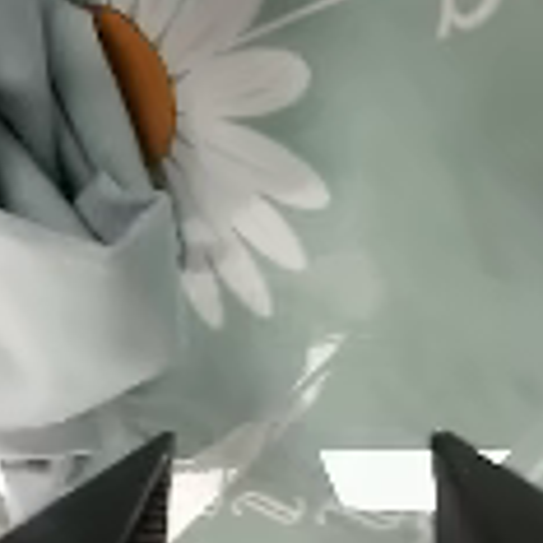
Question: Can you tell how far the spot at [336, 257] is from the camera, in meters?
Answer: 0.238 m

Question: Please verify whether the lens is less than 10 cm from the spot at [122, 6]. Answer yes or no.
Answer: No

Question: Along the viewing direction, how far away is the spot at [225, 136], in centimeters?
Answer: 24.4 cm

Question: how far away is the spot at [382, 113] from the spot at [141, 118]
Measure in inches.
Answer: 2.7 in

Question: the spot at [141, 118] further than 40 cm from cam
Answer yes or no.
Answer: No

